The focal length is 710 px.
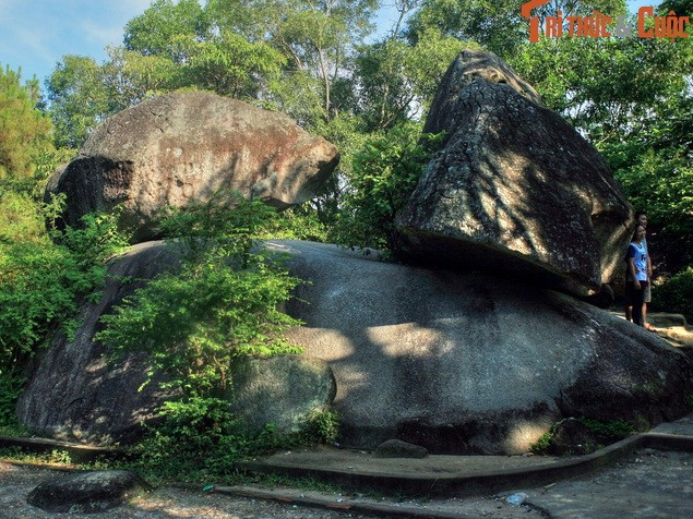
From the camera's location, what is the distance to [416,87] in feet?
90.5

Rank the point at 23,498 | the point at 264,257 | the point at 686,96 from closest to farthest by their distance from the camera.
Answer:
the point at 23,498
the point at 264,257
the point at 686,96

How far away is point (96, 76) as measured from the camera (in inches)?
1188

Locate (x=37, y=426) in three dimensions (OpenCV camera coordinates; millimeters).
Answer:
(-3902, 2116, 8907)

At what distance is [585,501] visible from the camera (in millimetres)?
5486

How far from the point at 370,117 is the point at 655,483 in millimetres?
24988

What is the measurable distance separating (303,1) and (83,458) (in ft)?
88.5

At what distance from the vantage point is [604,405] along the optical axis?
7.16 m

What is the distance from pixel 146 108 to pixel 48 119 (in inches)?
249

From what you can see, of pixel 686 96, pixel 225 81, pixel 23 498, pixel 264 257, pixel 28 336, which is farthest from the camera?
pixel 225 81

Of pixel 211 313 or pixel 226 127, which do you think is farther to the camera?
pixel 226 127

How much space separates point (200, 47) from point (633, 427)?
24153mm

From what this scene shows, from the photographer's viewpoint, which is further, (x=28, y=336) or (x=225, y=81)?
(x=225, y=81)

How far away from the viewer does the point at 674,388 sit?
25.3 ft

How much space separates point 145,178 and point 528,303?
20.0 feet

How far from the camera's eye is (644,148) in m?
16.1

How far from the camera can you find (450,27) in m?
28.9

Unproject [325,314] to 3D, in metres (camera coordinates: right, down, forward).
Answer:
(-0.25, 0.66, 8.51)

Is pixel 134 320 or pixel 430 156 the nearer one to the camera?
pixel 134 320

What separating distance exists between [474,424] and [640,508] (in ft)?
6.72

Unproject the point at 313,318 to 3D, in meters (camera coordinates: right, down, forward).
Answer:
(-0.40, 0.72, 8.54)

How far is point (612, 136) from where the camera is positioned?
19705 mm

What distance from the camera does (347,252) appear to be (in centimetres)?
1031
